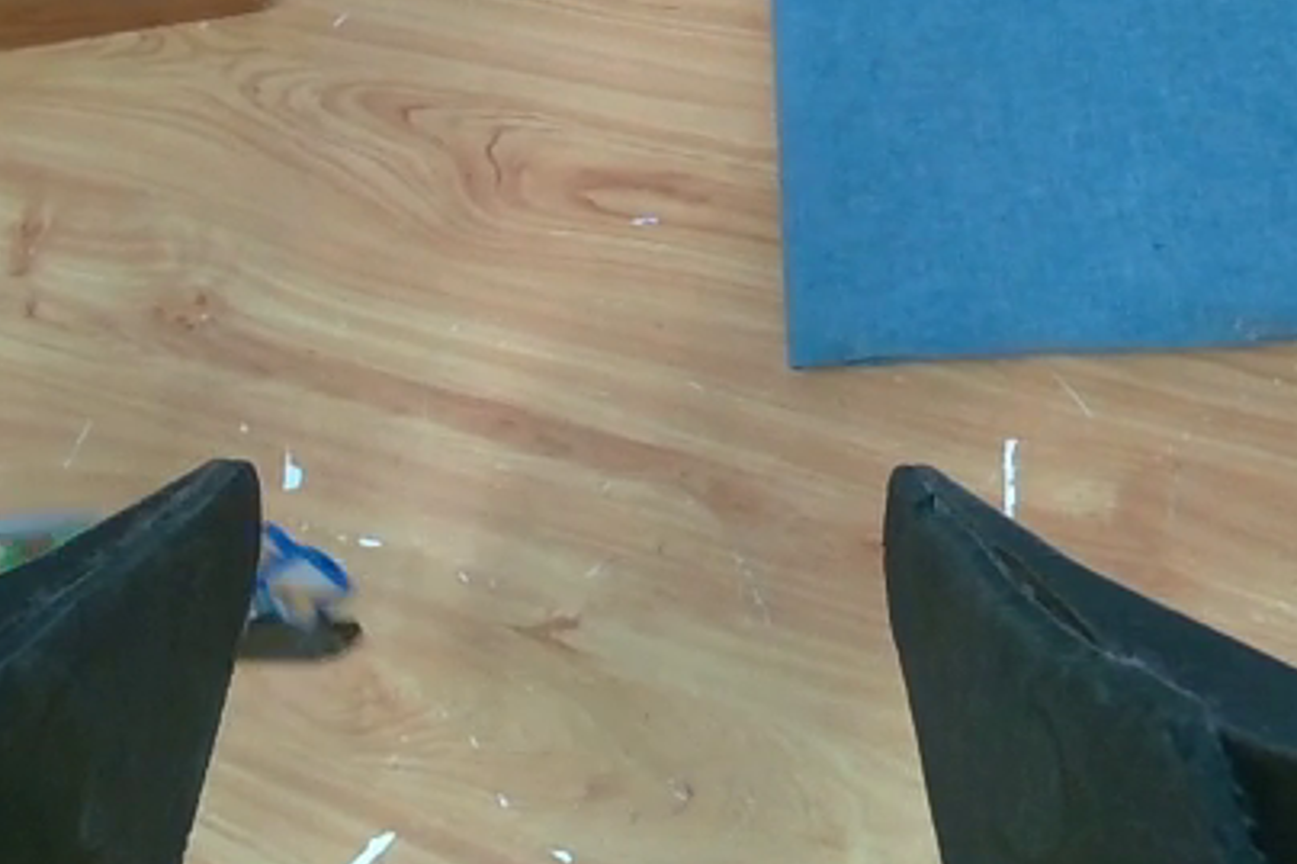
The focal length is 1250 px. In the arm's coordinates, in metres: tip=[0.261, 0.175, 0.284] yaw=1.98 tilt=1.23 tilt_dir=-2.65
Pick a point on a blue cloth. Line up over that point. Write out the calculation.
Blue cloth: pixel (1189, 75)
Spot straight below the gripper: (785, 685)
Gap right in the image ≈ 0.145 m
Gap up in the image ≈ 0.190 m
Image right, in the arm's axes = (cos(yaw), sin(yaw)) = (cos(1.98), sin(1.98)) = (-0.398, 0.917)
Image up, in the arm's axes = (-sin(yaw), cos(yaw)) = (-0.917, -0.398)
Move = gap right × image right + gap up × image up = 0.145 × (-0.398, 0.917) + 0.190 × (-0.917, -0.398) = (-0.232, 0.057) m
Target = tip + move = (0.261, 0.175) + (-0.232, 0.057) = (0.029, 0.232) m
Distance to move = √((-0.232)² + 0.057²) = 0.239 m
Lined up before moving (within 0.02 m)? 0.239 ≥ 0.02, so no
